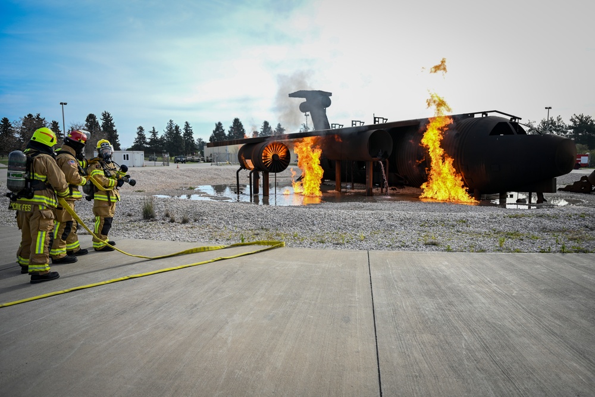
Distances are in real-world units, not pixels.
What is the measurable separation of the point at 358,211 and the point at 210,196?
33.4ft

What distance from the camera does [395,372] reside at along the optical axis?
279cm

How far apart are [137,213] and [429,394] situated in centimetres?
978

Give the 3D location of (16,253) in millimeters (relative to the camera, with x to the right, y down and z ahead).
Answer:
(-4285, 845, 5938)

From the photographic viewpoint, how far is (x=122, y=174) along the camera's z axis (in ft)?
22.7

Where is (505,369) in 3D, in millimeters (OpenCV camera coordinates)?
(1500, 1232, 2805)

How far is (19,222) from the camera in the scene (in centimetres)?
528

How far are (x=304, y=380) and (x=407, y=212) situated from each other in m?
8.08

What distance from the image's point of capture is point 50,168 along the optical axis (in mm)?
5156

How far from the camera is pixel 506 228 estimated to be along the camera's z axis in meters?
8.38

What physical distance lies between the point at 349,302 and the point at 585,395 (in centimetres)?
206

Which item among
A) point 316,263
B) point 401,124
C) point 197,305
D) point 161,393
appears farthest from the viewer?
point 401,124

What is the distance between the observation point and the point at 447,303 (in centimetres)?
405

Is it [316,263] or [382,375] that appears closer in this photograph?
[382,375]

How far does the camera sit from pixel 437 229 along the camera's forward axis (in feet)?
27.9

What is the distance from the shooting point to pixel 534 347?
3119 millimetres

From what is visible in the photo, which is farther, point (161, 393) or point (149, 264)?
point (149, 264)

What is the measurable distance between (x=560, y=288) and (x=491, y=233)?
12.2ft

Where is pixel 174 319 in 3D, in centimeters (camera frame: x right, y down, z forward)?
(-116, 115, 367)

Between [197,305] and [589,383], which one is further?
[197,305]

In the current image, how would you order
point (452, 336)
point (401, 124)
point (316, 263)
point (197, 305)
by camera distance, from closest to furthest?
point (452, 336) → point (197, 305) → point (316, 263) → point (401, 124)

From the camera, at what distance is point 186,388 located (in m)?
2.60

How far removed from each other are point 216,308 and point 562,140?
14240mm
